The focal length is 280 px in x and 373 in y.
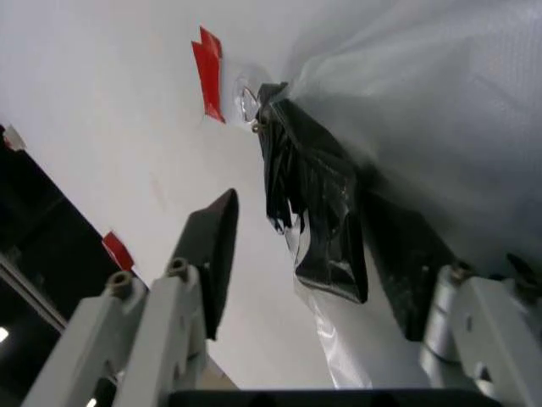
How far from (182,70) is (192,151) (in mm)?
78

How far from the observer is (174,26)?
244 millimetres

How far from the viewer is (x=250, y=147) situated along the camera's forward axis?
25.0 centimetres

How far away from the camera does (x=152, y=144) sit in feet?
1.286

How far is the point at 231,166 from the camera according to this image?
0.938 feet

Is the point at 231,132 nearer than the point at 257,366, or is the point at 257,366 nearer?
the point at 231,132

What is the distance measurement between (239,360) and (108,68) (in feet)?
1.771

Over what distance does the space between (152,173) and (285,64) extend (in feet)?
1.081

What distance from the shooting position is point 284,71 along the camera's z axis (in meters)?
0.189

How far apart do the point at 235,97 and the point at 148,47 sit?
12.3 cm

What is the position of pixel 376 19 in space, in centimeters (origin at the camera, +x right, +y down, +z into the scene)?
(5.4, -6.9, 13.5)

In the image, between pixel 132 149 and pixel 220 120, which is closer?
pixel 220 120

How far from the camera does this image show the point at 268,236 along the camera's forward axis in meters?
0.307

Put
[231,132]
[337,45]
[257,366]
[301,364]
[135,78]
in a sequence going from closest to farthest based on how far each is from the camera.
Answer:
[337,45] → [231,132] → [135,78] → [301,364] → [257,366]

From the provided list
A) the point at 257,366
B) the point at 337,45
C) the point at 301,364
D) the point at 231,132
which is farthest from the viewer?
the point at 257,366

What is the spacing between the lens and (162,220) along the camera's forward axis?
52.1 centimetres

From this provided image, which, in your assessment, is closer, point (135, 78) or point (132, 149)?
point (135, 78)

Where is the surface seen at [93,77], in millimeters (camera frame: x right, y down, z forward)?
(-263, -145, 412)

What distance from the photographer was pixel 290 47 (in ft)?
0.584

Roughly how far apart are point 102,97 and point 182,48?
257mm

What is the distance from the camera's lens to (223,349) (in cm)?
71.5

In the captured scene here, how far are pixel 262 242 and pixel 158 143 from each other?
18.1cm

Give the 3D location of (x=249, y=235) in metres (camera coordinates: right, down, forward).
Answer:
(-0.022, 0.027, 0.336)
